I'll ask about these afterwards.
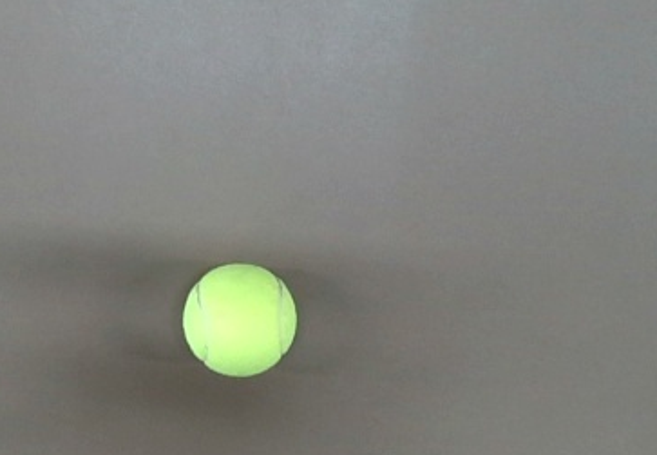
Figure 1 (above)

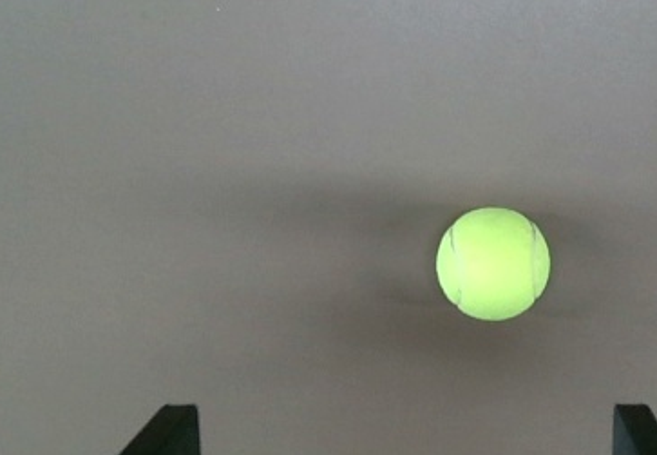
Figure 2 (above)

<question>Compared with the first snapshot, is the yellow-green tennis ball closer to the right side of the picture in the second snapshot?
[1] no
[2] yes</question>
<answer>[2] yes</answer>
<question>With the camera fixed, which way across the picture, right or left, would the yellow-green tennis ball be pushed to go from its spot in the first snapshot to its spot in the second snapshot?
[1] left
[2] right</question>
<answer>[2] right</answer>
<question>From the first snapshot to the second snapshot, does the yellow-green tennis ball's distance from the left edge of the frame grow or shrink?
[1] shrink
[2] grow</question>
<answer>[2] grow</answer>
